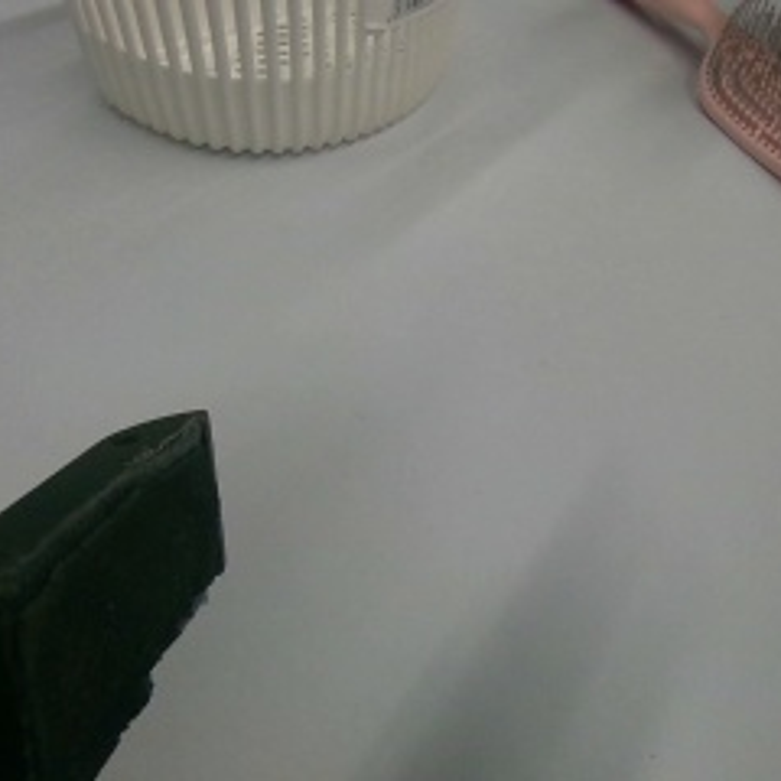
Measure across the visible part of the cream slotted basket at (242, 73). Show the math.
True span ≈ 12.7 cm
Opposite edges: (95, 76), (440, 76)
Span in pixels = 440 - 95 = 345 px
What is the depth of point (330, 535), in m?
0.17
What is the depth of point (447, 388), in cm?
20.8
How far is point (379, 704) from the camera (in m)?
0.15
